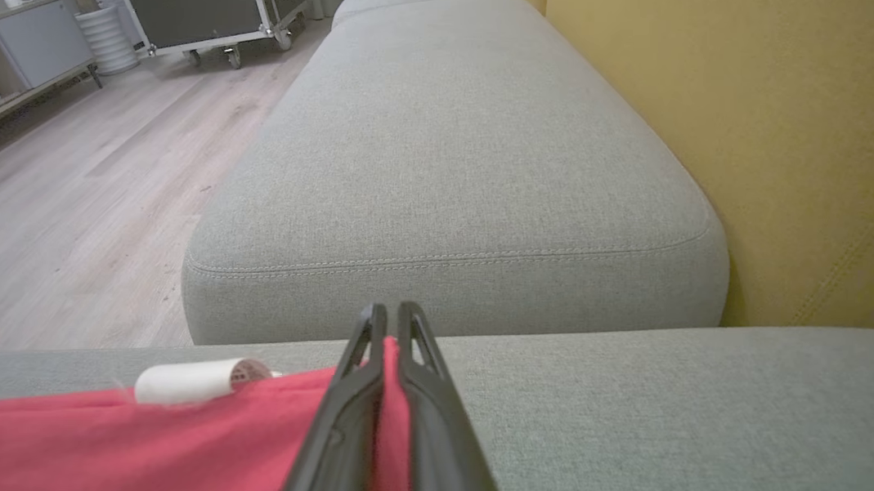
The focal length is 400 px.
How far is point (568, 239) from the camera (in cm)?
34.9
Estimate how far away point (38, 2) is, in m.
1.96
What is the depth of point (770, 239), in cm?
33.9
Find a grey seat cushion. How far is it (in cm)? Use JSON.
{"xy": [457, 182], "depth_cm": 39.8}
